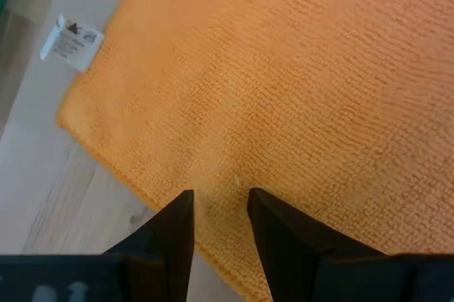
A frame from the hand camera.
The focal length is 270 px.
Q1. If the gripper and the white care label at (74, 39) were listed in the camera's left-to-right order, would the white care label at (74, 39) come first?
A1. yes

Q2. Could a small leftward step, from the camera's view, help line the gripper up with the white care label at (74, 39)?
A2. yes

